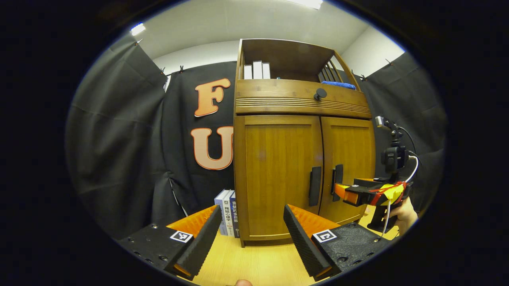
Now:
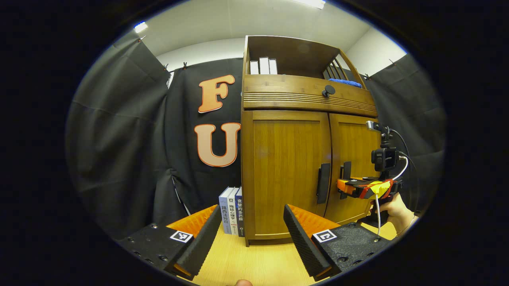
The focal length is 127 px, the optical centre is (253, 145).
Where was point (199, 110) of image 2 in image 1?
[196, 114]
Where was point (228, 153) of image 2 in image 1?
[224, 156]
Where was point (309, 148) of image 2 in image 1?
[301, 151]
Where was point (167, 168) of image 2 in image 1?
[164, 171]
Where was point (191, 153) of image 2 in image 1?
[188, 157]
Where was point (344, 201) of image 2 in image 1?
[337, 203]
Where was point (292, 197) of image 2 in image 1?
[285, 199]
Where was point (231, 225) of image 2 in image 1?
[227, 227]
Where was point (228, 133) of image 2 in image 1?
[224, 136]
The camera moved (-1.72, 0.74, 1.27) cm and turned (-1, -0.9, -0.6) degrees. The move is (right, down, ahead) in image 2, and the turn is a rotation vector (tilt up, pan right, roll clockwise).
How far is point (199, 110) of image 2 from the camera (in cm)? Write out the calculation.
Match in image 1: (196, 114)
Lens distortion: too large to triangulate
Estimated depth ≈ 80.1 cm
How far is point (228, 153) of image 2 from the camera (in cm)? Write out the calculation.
Match in image 1: (224, 156)
Lens distortion: small
Without the rotation = (224, 156) rotated by (1, 0.9, 0.6) degrees = (226, 153)
Parallax in x = 226 - 228 = -2 px, too small to triangulate
Estimated depth ≈ 79.5 cm
